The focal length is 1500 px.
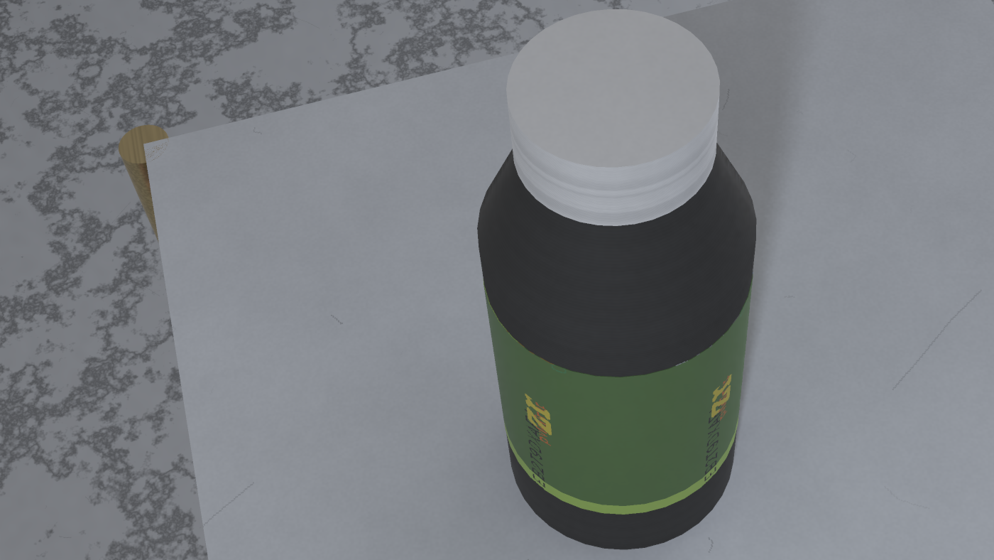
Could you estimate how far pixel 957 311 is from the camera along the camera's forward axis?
0.309 metres

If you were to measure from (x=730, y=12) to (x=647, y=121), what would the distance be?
165 mm

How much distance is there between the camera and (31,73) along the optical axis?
2.202 metres

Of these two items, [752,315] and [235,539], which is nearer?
[235,539]

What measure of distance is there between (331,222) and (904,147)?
129 mm

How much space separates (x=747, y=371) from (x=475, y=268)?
0.063 meters

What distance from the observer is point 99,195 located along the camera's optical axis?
2057 mm

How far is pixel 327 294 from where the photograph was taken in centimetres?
32.4

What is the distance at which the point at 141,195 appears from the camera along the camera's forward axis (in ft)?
1.184

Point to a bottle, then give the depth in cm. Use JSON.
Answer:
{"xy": [618, 280], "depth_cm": 22.0}

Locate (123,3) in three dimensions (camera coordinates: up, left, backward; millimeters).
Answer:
(418, 565, -2273)

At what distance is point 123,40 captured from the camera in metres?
2.227

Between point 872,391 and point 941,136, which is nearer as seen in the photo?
point 872,391

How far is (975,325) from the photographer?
307 mm

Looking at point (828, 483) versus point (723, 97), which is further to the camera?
point (723, 97)

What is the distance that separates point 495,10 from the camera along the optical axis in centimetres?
220.2

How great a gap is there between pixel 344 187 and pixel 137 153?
0.169 feet

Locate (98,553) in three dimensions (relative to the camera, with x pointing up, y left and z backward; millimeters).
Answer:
(-316, 462, -1742)
